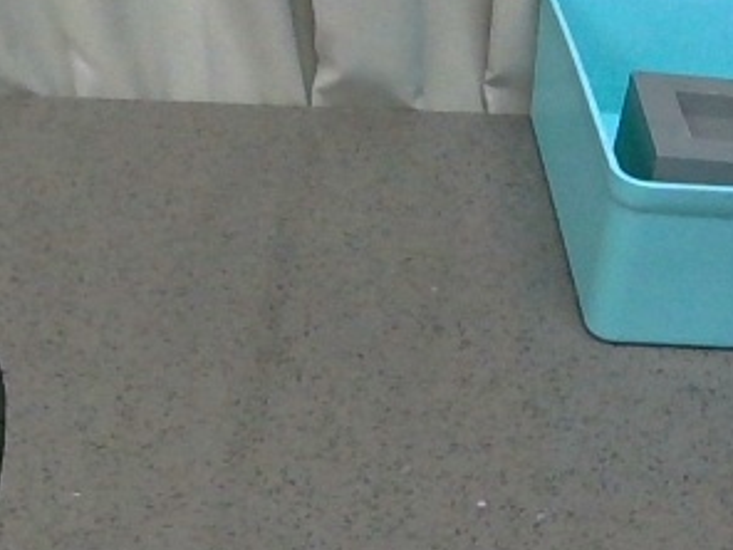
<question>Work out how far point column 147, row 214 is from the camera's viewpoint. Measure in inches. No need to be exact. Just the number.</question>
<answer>22</answer>
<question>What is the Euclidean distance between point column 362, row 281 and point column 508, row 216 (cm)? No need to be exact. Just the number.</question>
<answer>11</answer>
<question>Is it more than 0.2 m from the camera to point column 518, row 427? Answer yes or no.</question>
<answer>Yes</answer>
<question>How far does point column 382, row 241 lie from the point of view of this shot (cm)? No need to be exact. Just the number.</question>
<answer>56</answer>
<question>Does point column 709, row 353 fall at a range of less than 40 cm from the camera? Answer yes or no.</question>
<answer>No</answer>
